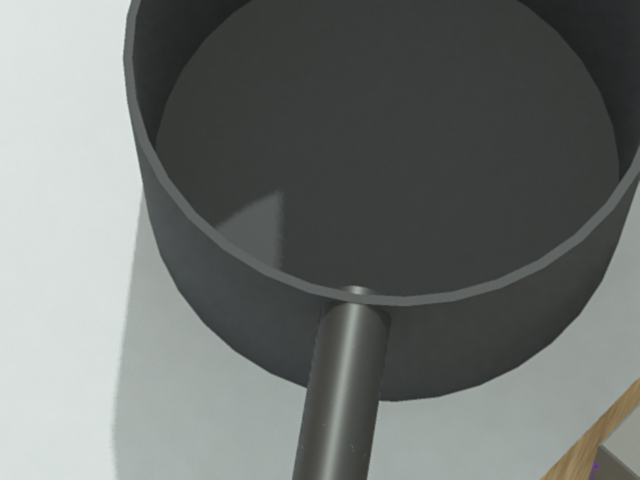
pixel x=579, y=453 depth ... 98.0 centimetres.
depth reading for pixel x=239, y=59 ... 102.9 centimetres.
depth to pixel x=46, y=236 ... 100.8 centimetres.
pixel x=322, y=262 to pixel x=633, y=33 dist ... 13.1 centimetres.
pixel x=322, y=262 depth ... 100.1 centimetres.
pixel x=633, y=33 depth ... 96.3 centimetres.
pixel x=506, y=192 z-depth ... 101.1 centimetres.
